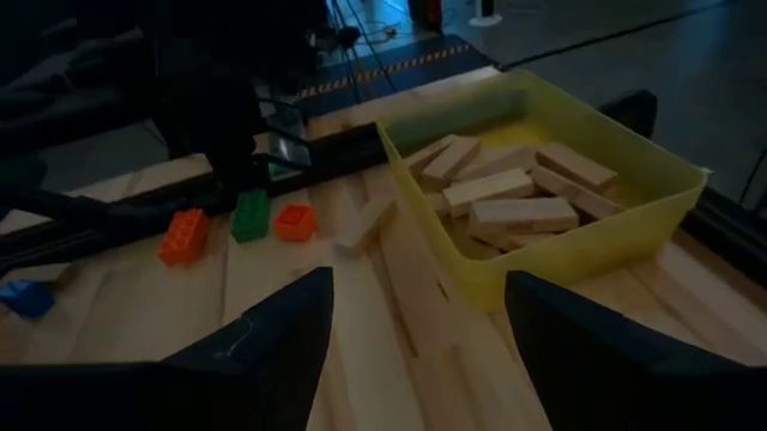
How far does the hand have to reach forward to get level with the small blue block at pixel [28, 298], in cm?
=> Roughly 22.3 cm.
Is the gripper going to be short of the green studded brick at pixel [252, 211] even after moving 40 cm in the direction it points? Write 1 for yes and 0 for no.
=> 0
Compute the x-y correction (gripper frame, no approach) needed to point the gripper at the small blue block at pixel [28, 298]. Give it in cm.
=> Left by 35.5 cm and down by 14.8 cm.
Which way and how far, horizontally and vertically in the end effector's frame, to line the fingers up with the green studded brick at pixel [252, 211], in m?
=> Left by 0.157 m and down by 0.087 m.
